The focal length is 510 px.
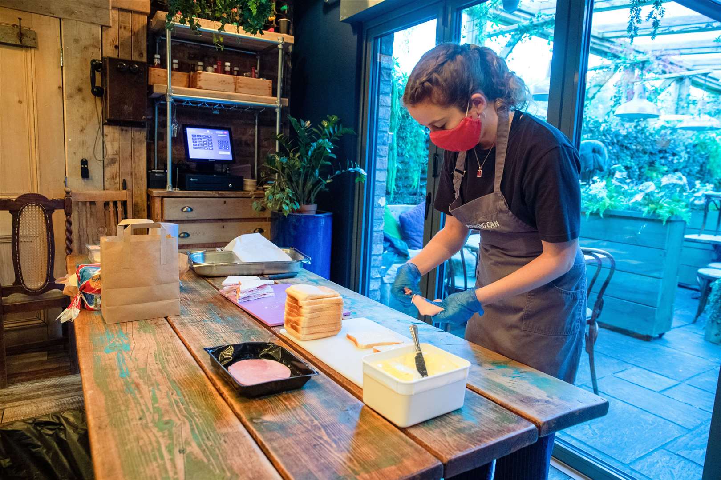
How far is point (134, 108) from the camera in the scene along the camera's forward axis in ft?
11.8

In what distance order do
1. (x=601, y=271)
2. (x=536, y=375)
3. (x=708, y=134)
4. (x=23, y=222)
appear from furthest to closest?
(x=23, y=222)
(x=601, y=271)
(x=708, y=134)
(x=536, y=375)

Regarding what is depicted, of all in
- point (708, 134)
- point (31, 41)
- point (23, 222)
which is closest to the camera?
point (708, 134)

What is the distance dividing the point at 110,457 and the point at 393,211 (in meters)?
2.95

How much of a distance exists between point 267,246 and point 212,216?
67.7 inches

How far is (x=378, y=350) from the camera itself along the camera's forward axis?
126 centimetres

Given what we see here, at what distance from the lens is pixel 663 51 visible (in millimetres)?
2025

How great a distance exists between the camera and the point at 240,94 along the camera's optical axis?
384cm

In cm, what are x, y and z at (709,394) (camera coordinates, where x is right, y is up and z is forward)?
(141, -63, 208)

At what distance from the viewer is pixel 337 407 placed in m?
1.00

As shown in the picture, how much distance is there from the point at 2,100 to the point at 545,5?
10.9 ft

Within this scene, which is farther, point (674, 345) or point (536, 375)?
point (674, 345)

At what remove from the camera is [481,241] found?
1624 millimetres

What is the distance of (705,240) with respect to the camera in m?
1.91

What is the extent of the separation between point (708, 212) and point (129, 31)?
3.73 metres

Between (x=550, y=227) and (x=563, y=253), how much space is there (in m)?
0.08

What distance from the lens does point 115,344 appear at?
1300 millimetres

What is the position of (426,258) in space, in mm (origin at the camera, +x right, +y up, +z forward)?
(212, -61, 1655)

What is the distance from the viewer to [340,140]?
3.89 meters

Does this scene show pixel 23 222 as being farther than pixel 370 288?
No

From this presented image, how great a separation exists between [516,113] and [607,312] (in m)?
1.33

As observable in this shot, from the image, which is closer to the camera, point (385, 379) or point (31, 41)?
point (385, 379)

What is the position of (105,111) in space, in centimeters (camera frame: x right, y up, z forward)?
(-180, 91, 362)
